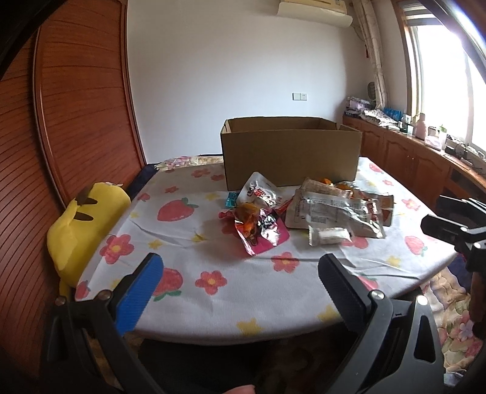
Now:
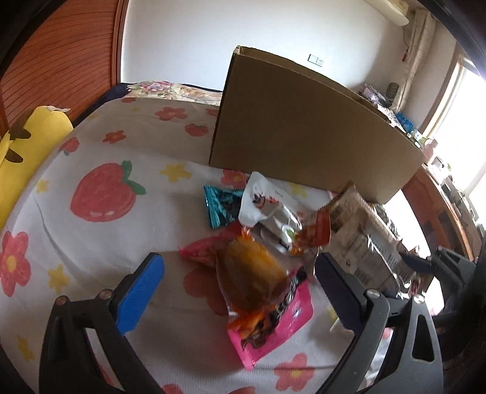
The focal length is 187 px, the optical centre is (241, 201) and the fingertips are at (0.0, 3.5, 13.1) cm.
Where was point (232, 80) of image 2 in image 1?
[225, 147]
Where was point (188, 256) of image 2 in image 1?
[222, 218]
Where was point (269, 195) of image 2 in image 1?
[260, 186]
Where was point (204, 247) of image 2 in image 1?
[228, 212]
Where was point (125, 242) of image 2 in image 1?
[192, 223]
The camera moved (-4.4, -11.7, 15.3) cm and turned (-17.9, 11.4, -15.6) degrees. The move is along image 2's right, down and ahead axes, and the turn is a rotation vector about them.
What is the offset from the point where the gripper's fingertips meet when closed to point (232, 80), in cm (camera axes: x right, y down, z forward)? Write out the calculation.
Match in image 1: (225, 147)
Lens distortion: large, but it mostly cancels out here
With the camera's turn undone = (225, 147) rotated by (17.9, -11.4, 15.6) degrees = (208, 64)
Shift in x = 208 - 232 = -24 px
Pixels from centre = 208 - 241 = -33 px
Depth = (focal length * move right - pixels from centre * move ahead) / shift = (187 * (-4.4) - (-33) * 15.3) / (-24) = (-822.8 - (-504.9)) / (-24) = -317.9 / (-24) = 13.2 cm
Right of the camera ≈ -0.7 cm
Down from the camera ≈ -10.1 cm
Offset = (right, down, depth) - fingertips = (-0.7, -10.1, 13.2) - (0.0, 3.5, 13.1) = (-0.7, -13.6, 0.1) cm
Would the fingertips close on that exact spot? no
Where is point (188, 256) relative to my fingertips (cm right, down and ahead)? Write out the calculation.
Match in image 1: (222, 218)
Lens distortion: small
With the camera's turn undone = (222, 218) rotated by (17.9, -11.4, 15.6) degrees = (186, 147)
Shift in y = 147 - 256 = -109 px
Pixels from centre = 147 - 201 = -54 px
Depth = (focal length * move down - pixels from centre * move ahead) / shift = (187 * (-11.7) - (-54) * 15.3) / (-109) = (-2187.9 - (-826.2)) / (-109) = -1361.7 / (-109) = 12.5 cm
Right of the camera ≈ -3.7 cm
Down from the camera ≈ 3.9 cm
Offset = (right, down, depth) - fingertips = (-3.7, 3.9, 12.5) - (0.0, 3.5, 13.1) = (-3.7, 0.4, -0.6) cm
Would the fingertips close on that exact spot? maybe
